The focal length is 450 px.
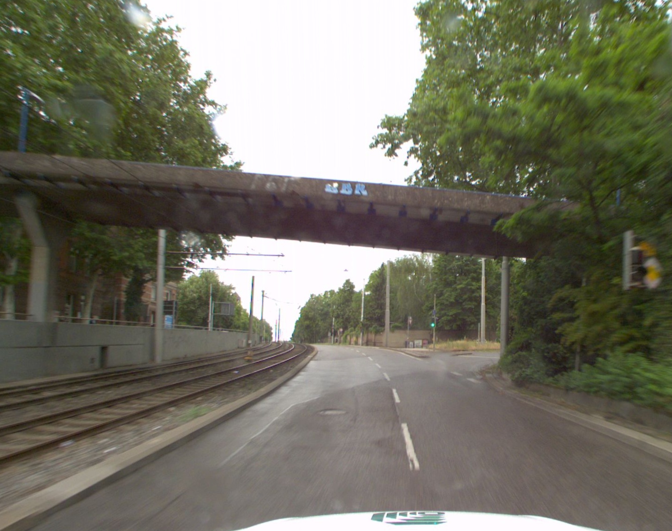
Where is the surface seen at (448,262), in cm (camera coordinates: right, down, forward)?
(1566, -47, 6085)

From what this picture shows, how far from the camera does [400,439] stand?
6749 millimetres

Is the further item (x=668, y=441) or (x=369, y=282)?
(x=369, y=282)

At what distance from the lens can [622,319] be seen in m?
8.11

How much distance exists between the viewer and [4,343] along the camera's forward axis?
15.4m

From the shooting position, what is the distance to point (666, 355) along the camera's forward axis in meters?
6.69

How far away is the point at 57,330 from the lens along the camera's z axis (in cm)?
1784

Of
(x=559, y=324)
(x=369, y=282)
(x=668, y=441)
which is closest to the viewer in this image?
(x=668, y=441)

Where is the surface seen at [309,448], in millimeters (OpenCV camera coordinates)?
(-356, 2662, 6466)

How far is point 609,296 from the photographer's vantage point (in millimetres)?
7859

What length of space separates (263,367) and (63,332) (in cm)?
889

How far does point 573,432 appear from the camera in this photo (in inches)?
253

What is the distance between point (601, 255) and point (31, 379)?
1768cm

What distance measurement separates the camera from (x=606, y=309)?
27.3 feet

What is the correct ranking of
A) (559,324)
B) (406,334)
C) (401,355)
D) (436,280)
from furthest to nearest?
(406,334) > (436,280) > (401,355) > (559,324)

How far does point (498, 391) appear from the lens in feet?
40.9

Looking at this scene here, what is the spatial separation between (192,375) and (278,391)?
23.4 ft

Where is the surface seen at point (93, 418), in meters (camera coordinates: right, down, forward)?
(-5.19, 3.35, 10.36)

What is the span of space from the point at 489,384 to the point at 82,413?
38.0 feet

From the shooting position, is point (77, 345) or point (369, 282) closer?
point (77, 345)

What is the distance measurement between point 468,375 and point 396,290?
2072 inches

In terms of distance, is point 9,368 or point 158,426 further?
point 9,368

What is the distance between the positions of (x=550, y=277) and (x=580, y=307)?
3266 mm
